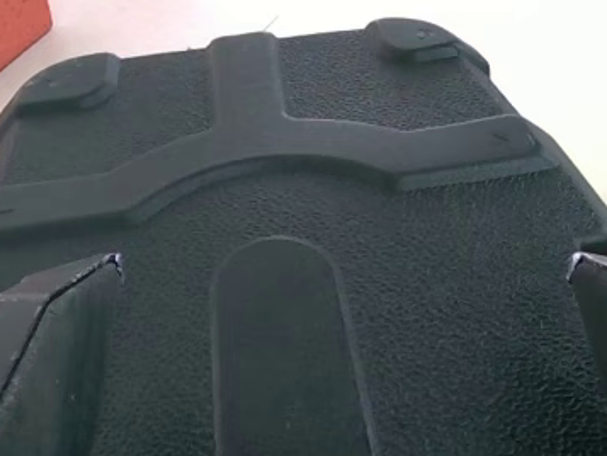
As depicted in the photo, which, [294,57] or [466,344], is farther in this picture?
[294,57]

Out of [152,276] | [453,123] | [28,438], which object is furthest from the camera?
[453,123]

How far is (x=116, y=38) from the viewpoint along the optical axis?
0.330 m

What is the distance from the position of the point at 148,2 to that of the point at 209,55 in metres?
0.191

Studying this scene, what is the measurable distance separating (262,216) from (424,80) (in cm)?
6.6

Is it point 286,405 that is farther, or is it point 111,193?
point 111,193

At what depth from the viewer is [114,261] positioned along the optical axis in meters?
0.101

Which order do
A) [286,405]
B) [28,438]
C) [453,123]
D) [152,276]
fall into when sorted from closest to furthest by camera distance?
[28,438]
[286,405]
[152,276]
[453,123]

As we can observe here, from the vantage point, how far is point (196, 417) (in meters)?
0.104

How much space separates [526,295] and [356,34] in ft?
0.333

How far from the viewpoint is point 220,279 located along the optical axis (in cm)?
12.6

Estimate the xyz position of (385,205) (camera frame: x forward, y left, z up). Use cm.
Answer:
(13.9, -1.7, 0.5)

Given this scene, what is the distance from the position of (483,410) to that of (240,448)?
0.123ft

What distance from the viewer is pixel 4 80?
31.0 cm

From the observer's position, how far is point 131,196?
14.2cm

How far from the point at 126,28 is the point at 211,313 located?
0.840ft

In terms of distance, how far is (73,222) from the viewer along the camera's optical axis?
137 millimetres

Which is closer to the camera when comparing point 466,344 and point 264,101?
point 466,344

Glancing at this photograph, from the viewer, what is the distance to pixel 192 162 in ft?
0.493

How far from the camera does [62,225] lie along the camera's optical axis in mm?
137

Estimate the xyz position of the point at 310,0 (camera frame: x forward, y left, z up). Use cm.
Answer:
(35.0, -0.3, 11.8)

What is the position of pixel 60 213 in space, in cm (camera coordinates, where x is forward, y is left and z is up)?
(13.9, 5.1, 0.3)
